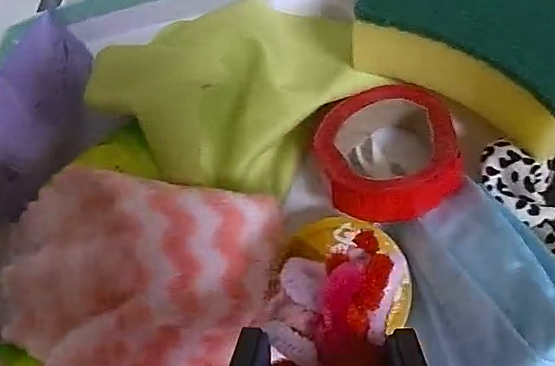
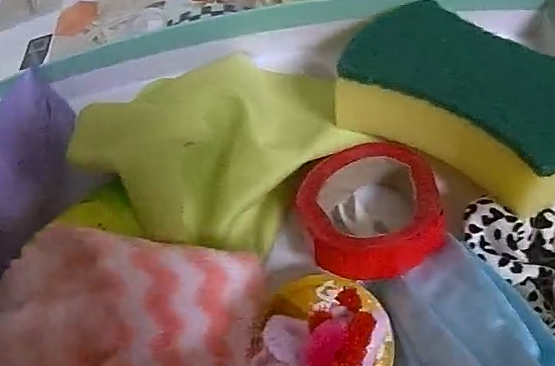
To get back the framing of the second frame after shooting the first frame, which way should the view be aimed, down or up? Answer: Up
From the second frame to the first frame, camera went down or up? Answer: Down
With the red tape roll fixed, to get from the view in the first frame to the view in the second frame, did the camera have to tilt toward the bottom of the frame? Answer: No
